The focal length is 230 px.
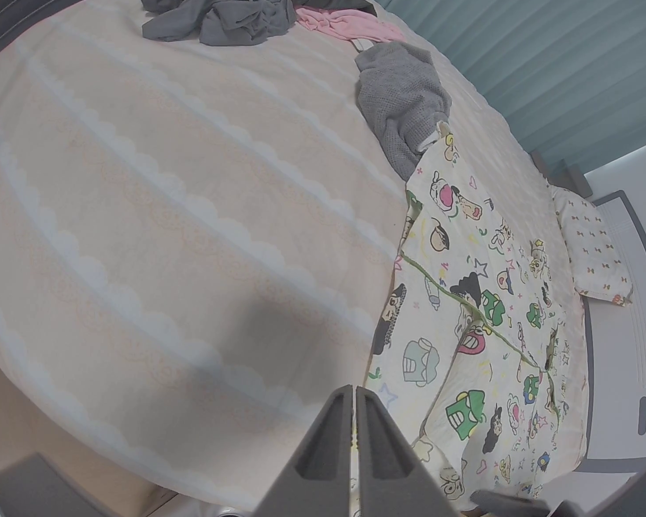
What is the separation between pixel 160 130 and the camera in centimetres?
15.4

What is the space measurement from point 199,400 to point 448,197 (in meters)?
0.324

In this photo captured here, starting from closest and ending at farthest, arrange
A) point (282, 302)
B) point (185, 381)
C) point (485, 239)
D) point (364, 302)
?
point (185, 381)
point (282, 302)
point (364, 302)
point (485, 239)

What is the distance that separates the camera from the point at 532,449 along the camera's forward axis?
0.208 meters

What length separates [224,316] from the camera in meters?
0.136

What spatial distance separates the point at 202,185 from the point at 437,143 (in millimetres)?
267

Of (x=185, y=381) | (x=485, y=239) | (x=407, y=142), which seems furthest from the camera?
(x=485, y=239)

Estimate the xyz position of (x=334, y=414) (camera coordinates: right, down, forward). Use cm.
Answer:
(0.3, 5.5, 7.0)

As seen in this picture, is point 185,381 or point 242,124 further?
point 242,124

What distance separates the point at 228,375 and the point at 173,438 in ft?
0.174

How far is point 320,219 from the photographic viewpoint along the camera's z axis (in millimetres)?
190

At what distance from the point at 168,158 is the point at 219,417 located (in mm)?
181

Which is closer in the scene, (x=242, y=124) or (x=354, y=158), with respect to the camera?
(x=242, y=124)

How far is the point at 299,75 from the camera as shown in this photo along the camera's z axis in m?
0.248

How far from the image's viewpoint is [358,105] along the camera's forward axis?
0.904 ft

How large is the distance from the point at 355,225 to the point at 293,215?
0.057 m

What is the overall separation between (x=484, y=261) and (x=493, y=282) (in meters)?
0.033

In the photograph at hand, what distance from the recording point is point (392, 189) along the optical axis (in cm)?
24.5

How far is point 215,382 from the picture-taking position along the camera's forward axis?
0.395ft

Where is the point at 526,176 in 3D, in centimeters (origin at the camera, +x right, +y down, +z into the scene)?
(78.0, -33.9, 65.6)

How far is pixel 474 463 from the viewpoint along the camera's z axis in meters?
0.162

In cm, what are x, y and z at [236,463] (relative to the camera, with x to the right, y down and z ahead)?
(-5.8, 12.4, 10.7)
